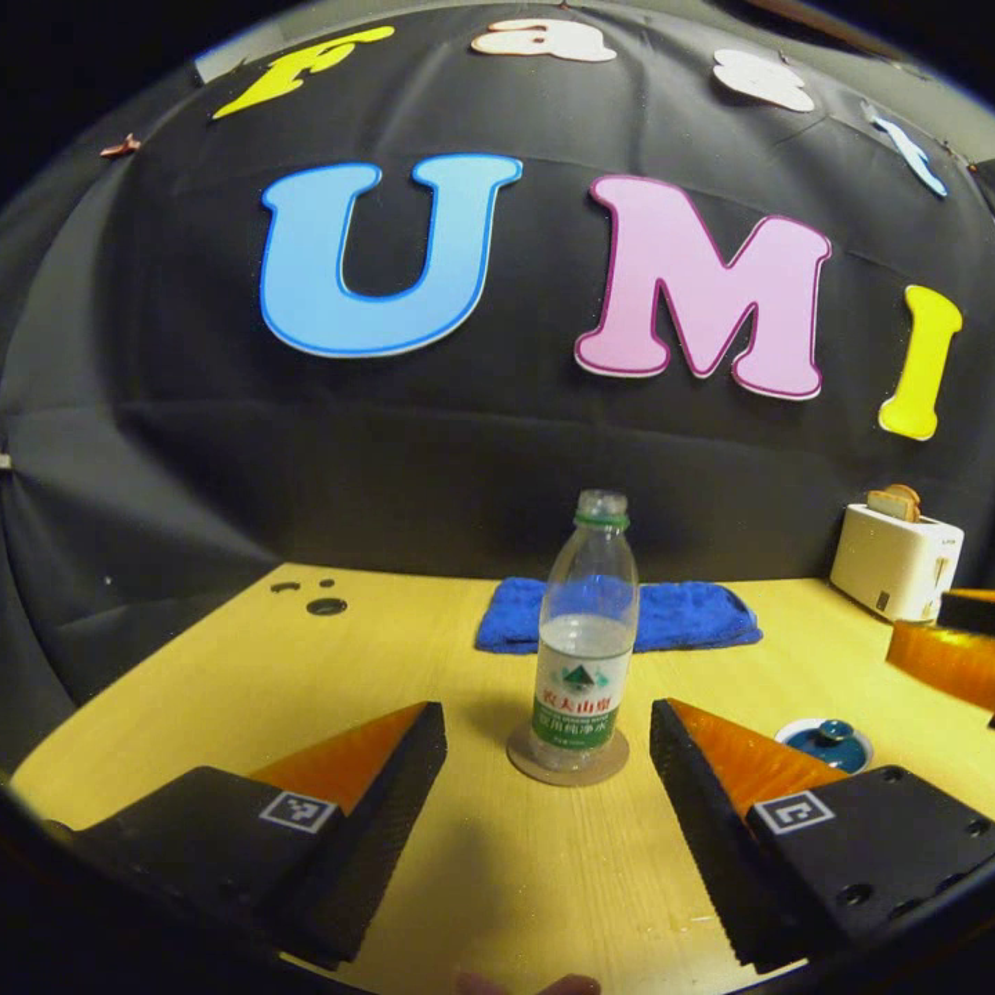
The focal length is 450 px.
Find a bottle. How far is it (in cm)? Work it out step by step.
Location: (589, 596)
Edge pixels: (540, 626), (635, 636)
Size in the image = sqrt((635 - 540)^2 + (636 - 626)^2) = 96 px
Actual size ≈ 5.7 cm
Depth = focal length * actual size / size in the image = 450 * 5.7 / 96 = 26.7 cm
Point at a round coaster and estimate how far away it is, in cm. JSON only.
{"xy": [614, 755], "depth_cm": 29.4}
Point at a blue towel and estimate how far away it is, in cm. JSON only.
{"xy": [694, 617], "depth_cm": 52.0}
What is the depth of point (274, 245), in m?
0.41
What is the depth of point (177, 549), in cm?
57.6
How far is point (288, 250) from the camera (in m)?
0.41
